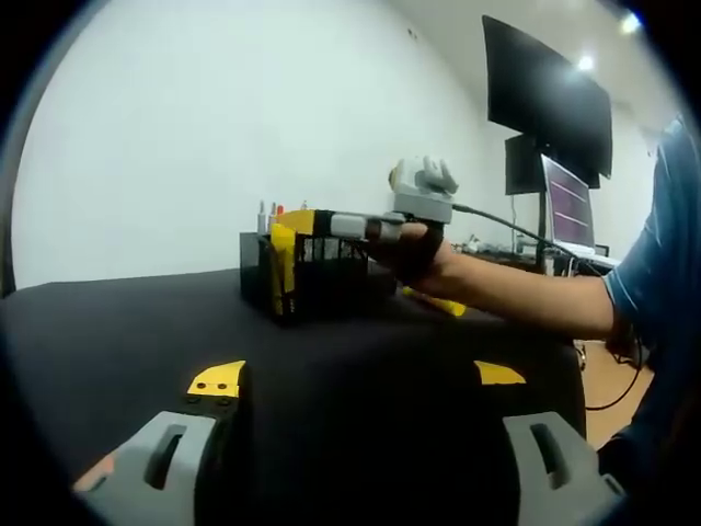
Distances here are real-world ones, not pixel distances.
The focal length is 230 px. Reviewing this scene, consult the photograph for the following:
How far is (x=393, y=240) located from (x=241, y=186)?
19.61 inches

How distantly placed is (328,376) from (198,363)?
10.8 centimetres

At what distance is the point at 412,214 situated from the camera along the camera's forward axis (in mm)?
214

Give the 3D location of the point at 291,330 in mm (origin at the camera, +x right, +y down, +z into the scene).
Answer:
(-68, 72, 234)

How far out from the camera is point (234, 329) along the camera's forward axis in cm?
22.0

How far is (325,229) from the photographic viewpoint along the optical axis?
221mm

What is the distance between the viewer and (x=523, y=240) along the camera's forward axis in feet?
5.460

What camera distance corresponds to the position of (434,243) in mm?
216

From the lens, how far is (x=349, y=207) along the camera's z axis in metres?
0.819

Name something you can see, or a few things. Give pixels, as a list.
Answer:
- holder (307, 272)
- black table (131, 329)

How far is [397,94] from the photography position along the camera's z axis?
891mm

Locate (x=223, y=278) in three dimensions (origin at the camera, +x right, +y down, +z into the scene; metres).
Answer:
(-0.280, 0.034, 0.437)

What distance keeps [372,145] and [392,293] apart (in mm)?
682

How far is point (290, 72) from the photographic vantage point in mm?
539

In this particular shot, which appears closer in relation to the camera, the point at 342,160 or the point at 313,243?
the point at 313,243

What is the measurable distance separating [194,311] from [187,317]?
19 millimetres

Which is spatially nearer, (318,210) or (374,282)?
(318,210)

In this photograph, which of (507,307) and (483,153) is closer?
(507,307)
